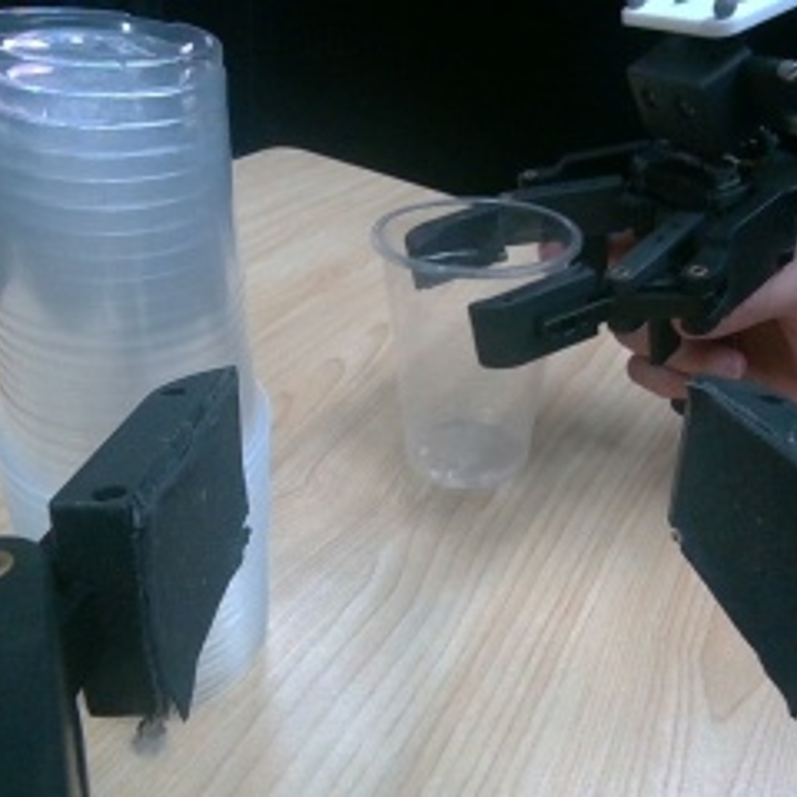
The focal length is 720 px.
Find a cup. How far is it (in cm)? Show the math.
Pixel: (469, 247)
Edges: (476, 200), (476, 486)
Apparent size = 486 - 200 = 286 px
Actual size ≈ 11.0 cm
Distance from the camera = focal length × actual size / apparent size = 720 × 11.0 / 286 = 27.7 cm
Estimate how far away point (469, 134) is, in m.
1.06
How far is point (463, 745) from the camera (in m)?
0.22
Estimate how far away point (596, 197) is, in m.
0.28
